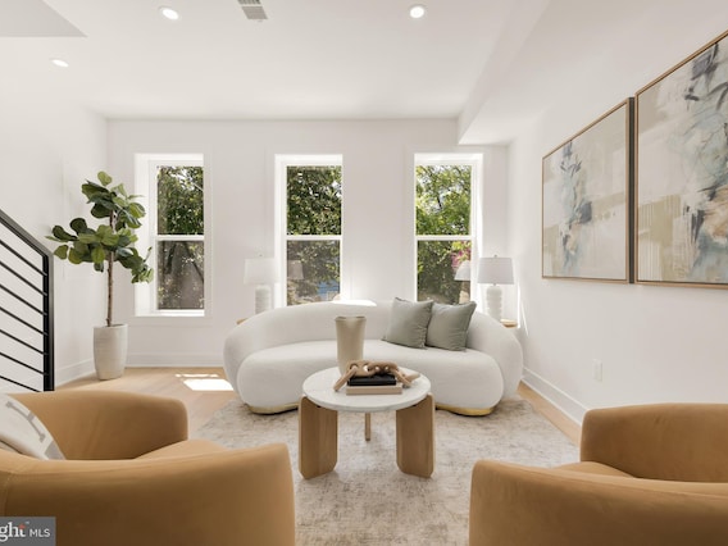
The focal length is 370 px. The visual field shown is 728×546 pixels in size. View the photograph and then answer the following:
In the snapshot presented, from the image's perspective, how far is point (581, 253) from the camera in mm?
2484

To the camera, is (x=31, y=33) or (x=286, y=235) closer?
(x=31, y=33)

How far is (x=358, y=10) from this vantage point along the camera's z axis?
238 cm

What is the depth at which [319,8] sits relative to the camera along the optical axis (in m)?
2.37

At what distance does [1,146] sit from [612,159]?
447 centimetres

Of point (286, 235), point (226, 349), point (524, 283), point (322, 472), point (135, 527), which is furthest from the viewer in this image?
point (286, 235)

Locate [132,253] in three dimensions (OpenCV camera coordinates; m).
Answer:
(-2.28, -0.20, 3.78)

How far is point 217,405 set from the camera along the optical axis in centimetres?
303

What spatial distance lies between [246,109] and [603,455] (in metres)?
4.05

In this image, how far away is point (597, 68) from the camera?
234 cm

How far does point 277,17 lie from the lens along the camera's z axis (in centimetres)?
247

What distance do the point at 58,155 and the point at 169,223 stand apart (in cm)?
114

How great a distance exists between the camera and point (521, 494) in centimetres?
71

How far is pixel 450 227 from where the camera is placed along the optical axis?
167 inches

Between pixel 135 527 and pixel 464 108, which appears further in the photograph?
pixel 464 108

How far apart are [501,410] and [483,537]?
2.21 meters

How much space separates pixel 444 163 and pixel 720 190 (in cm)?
301

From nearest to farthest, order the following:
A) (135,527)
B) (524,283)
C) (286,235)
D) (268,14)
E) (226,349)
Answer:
(135,527) < (268,14) < (226,349) < (524,283) < (286,235)

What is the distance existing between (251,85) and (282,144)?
822 mm

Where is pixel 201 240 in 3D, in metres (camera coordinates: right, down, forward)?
(-1.84, -0.37, 4.32)

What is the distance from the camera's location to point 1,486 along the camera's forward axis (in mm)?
625

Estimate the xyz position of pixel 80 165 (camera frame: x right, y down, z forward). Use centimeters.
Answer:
(-286, -108, 388)
